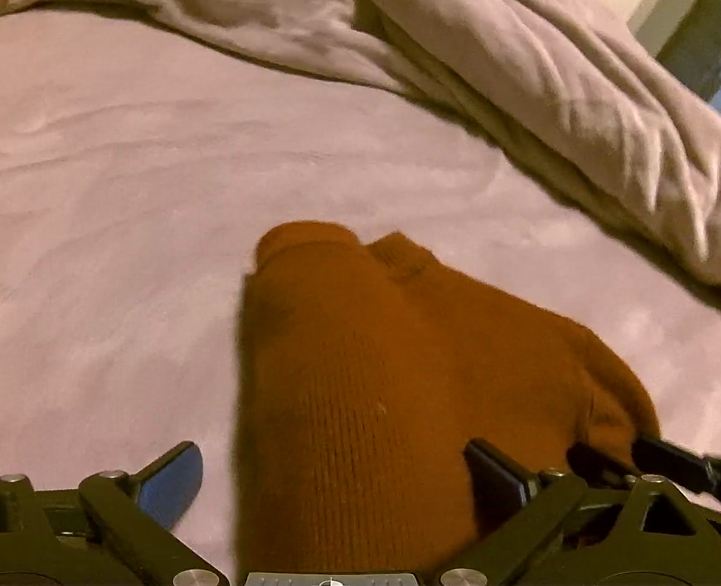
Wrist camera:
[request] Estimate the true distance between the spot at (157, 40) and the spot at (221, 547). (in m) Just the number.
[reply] 0.387
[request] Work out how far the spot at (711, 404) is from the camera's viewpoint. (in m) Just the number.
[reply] 0.285
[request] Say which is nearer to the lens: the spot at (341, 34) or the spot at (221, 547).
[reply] spot at (221, 547)
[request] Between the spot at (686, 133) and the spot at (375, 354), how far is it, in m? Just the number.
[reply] 0.397
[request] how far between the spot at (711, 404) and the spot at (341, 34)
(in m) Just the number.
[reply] 0.436
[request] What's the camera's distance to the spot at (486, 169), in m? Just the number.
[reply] 0.348
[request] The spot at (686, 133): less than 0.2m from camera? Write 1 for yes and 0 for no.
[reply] 0
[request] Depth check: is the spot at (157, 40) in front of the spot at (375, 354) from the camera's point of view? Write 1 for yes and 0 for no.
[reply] 0
